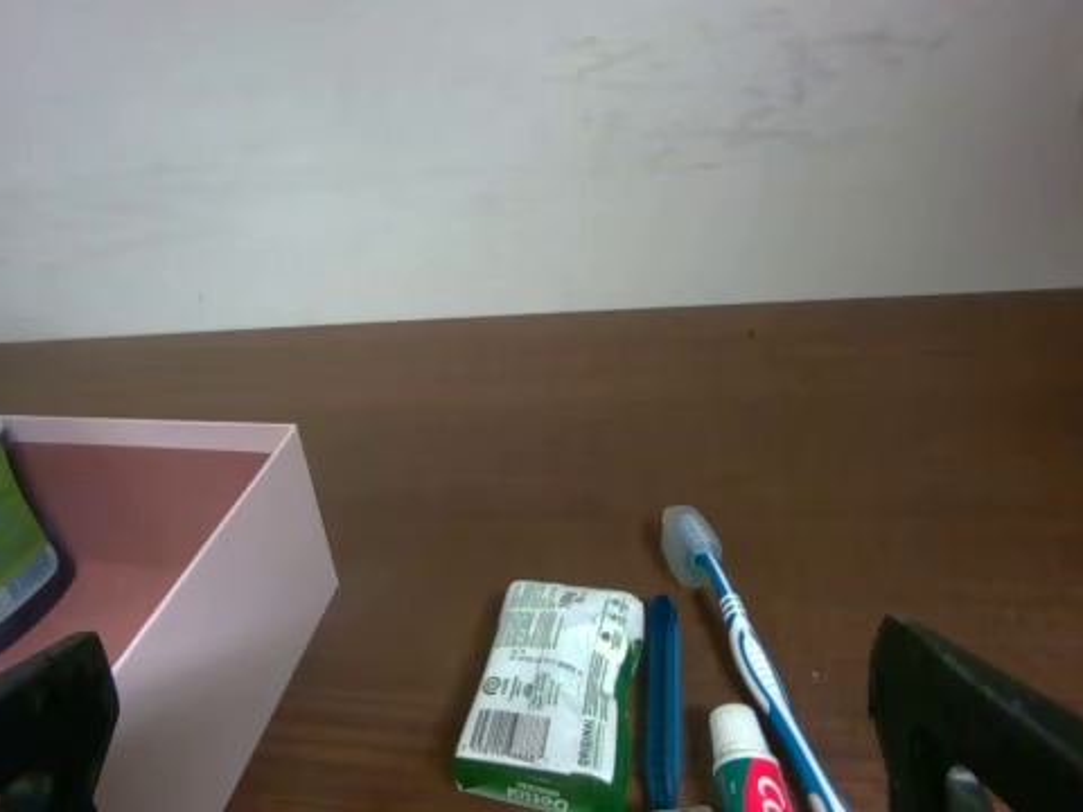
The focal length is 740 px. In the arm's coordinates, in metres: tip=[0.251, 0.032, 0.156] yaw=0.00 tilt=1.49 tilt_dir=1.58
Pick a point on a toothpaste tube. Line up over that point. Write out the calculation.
Toothpaste tube: pixel (747, 758)
Where the gripper would land: below the image
Gap right in the image ≈ 0.076 m
Gap up in the image ≈ 0.082 m
Image right, in the arm's axes = (cos(yaw), sin(yaw)) = (cos(0.00), sin(0.00)) = (1.000, 0.000)
Image up, in the arm's axes = (-sin(yaw), cos(yaw)) = (0.000, 1.000)
Move = gap right × image right + gap up × image up = 0.076 × (1.000, 0.000) + 0.082 × (0.000, 1.000) = (0.076, 0.082) m
New position = tip + move = (0.251, 0.032) + (0.076, 0.082) = (0.327, 0.114) m
Distance to move = √(0.076² + 0.082²) = 0.112 m
Lined up to begin with (within 0.02 m)? 0.112 ≥ 0.02, so no
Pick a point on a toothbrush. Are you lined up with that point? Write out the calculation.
Toothbrush: pixel (687, 540)
Where the gripper would land: below the image
Gap right in the image ≈ 0.085 m
Gap up in the image ≈ 0.191 m
Image right, in the arm's axes = (cos(yaw), sin(yaw)) = (cos(0.00), sin(0.00)) = (1.000, 0.000)
Image up, in the arm's axes = (-sin(yaw), cos(yaw)) = (0.000, 1.000)
Move = gap right × image right + gap up × image up = 0.085 × (1.000, 0.000) + 0.191 × (0.000, 1.000) = (0.085, 0.191) m
New position = tip + move = (0.251, 0.032) + (0.085, 0.191) = (0.336, 0.223) m
Distance to move = √(0.085² + 0.191²) = 0.209 m
Lined up (within 0.02 m)? 0.209 ≥ 0.02, so no
